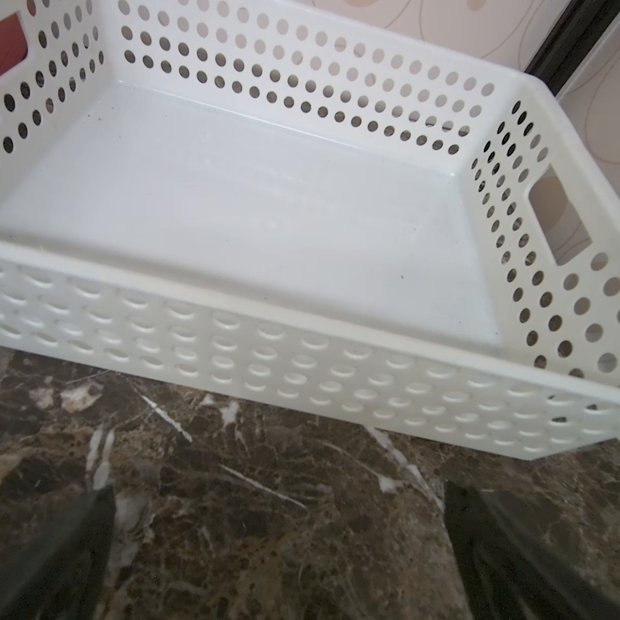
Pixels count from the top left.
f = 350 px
I'm aiming for the white perforated basket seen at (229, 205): left or right from here?
Left

